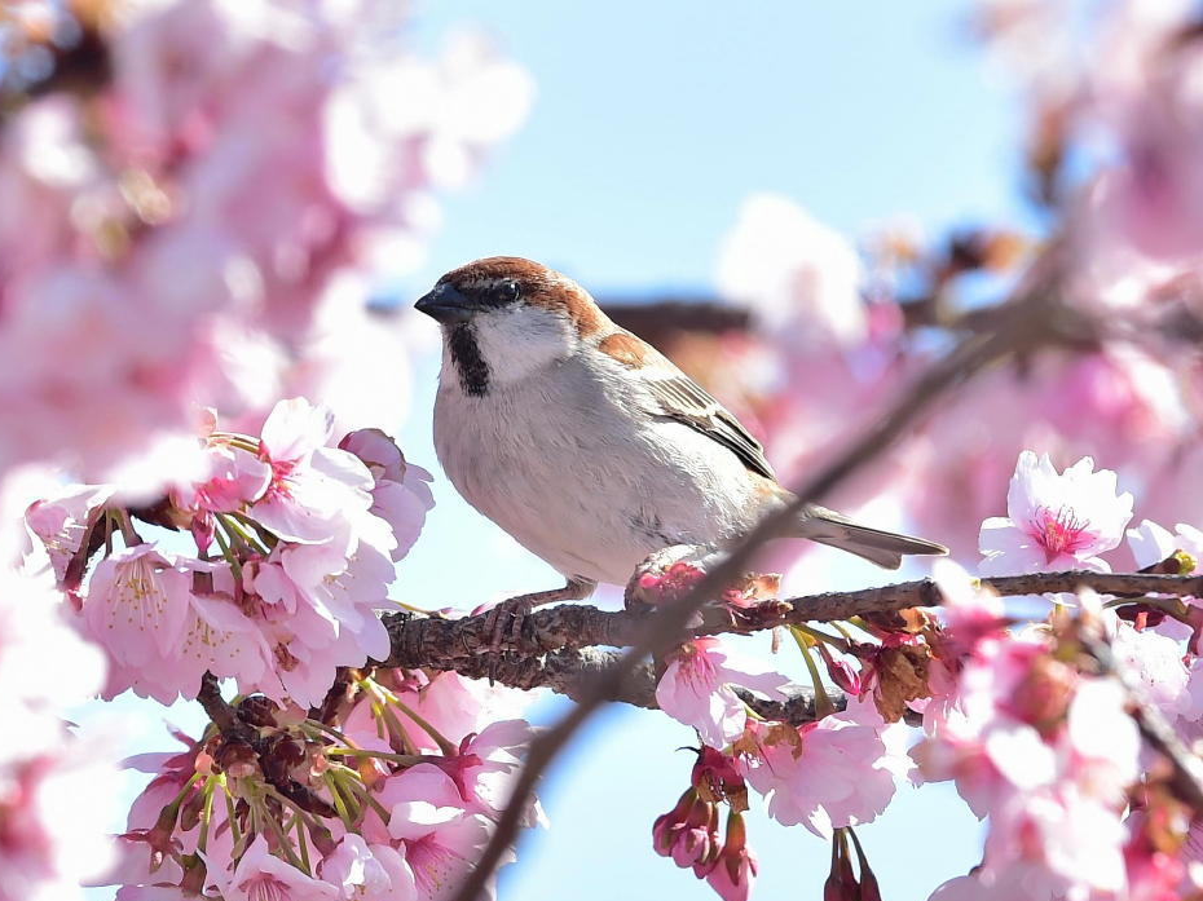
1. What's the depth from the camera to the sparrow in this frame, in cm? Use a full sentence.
The z-distance from the camera to the sparrow is 55.2 cm.
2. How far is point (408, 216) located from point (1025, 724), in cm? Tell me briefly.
Straight-line distance, point (408, 216) to point (1025, 724): 10.3 cm.
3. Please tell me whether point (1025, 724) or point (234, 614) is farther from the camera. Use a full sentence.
Of point (1025, 724) and point (234, 614), the more remote from the camera is point (234, 614).
